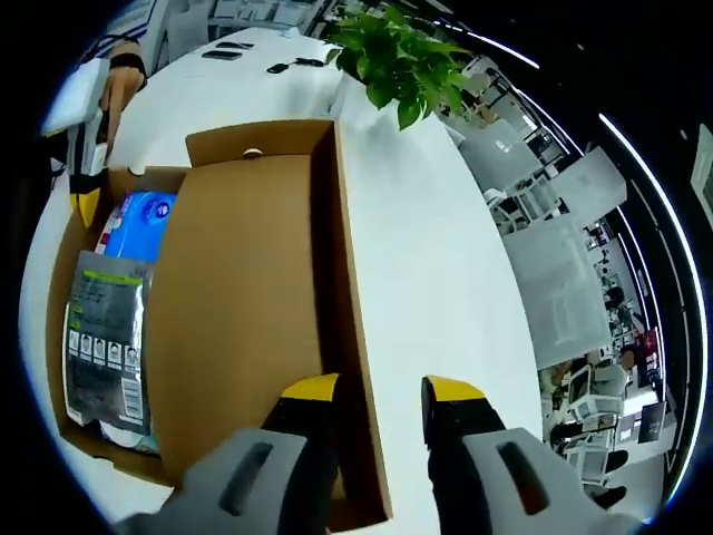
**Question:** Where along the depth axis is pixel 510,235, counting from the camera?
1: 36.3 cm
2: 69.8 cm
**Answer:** 2

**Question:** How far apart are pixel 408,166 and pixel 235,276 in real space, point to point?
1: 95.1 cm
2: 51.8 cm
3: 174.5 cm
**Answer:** 2

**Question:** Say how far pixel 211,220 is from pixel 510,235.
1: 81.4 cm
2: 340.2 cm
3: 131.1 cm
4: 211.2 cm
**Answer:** 1

